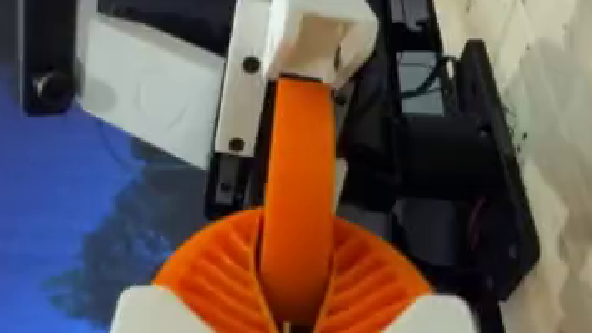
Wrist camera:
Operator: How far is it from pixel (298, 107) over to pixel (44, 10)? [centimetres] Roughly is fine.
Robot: 20 cm
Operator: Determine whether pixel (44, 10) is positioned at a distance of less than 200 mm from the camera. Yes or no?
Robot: No
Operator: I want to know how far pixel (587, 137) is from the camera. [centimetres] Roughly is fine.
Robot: 33 cm
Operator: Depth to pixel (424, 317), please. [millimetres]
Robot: 125 mm
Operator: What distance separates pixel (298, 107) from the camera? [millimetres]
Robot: 157 mm
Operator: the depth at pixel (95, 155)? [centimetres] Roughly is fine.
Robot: 225 cm
